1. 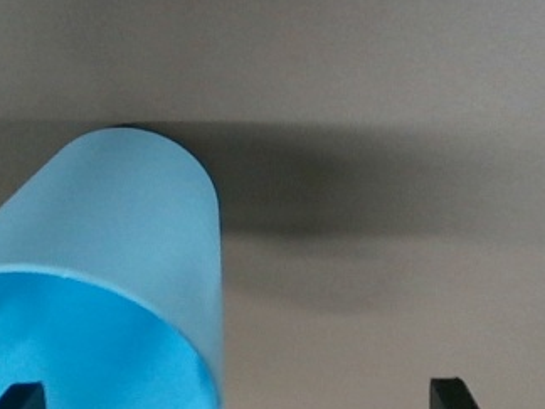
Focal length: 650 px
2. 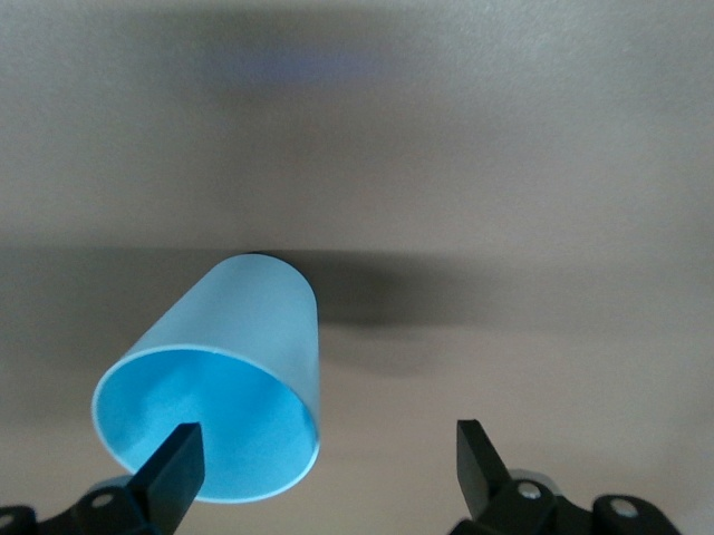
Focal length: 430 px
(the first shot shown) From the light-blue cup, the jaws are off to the right as seen in the photo.
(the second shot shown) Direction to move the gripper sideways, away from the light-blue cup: right.
